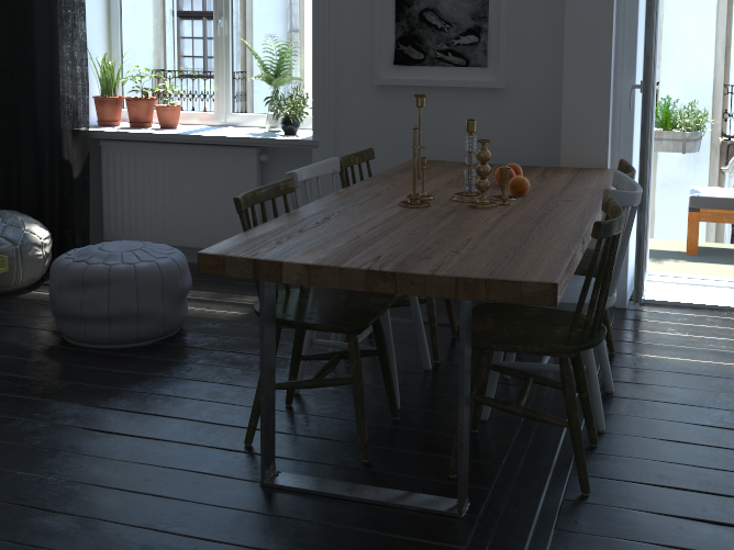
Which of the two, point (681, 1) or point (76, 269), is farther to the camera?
point (681, 1)

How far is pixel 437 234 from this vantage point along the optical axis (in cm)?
305

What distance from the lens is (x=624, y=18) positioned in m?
4.48

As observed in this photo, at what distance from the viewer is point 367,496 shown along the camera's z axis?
114 inches

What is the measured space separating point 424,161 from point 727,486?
1521 millimetres

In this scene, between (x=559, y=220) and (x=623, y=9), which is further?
(x=623, y=9)

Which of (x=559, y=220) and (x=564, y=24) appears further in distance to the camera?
(x=564, y=24)

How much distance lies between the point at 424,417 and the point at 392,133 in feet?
6.45

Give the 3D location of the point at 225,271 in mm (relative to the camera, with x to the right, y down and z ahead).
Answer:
(-396, -12, 2747)

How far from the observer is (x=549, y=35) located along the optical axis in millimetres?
4637

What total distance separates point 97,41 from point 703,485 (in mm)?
4423

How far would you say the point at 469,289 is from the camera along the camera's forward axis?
8.30 ft

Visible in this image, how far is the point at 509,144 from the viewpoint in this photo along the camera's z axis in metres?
4.83

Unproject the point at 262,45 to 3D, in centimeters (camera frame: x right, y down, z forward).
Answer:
(-63, -136, 565)

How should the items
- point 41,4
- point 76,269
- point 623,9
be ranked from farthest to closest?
point 41,4
point 623,9
point 76,269

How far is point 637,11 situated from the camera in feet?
14.6

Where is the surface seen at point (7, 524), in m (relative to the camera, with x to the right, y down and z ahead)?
(-0.98, 0.67, 2.76)

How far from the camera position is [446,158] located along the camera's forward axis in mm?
4951

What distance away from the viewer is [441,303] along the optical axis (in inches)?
192

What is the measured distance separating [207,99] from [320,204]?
2591mm

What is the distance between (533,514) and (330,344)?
1098 millimetres

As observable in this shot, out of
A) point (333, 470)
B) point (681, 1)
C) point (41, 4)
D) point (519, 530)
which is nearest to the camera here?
point (519, 530)

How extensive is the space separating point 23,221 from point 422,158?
2488 millimetres
